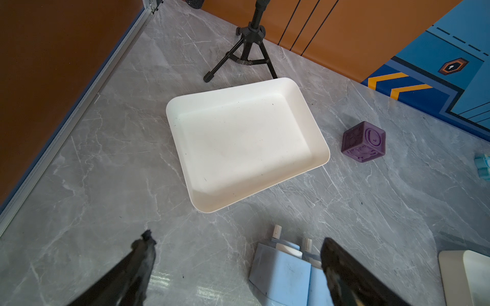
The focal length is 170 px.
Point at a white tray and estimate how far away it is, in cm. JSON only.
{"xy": [249, 139], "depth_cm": 34.4}
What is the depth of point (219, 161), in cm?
31.5
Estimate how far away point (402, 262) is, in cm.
34.2
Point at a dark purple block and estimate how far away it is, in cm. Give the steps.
Position in the image: (363, 141)
Edge pixels: (363, 162), (364, 121)
Size in the image = √((364 − 363)² + (162 − 121)²) = 41 px
Actual size ≈ 8.6 cm
Distance from the camera = focal length × actual size ÷ size in the image = 170 × 8.6 ÷ 41 = 35.7 cm
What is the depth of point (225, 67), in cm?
39.1
